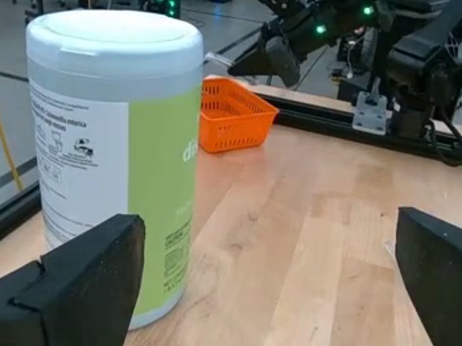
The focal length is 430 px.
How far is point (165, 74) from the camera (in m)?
0.24
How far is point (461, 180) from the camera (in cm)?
58.4
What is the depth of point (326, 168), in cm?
57.8
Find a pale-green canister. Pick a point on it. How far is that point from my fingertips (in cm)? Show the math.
Where the fingertips would meet: pixel (268, 221), depth ≈ 11.0 cm
Pale-green canister: pixel (116, 156), depth ≈ 24.7 cm
Forward = object depth - fingertip depth = 24.7 - 11.0 = 13.7 cm
Right of the fingertips ≈ -7.5 cm
Down from the fingertips ≈ -1.4 cm
Straight-line distance = sqrt(forward^2 + right^2 + down^2) = sqrt(13.7^2 + (-7.5)^2 + (-1.4)^2) = 15.7 cm
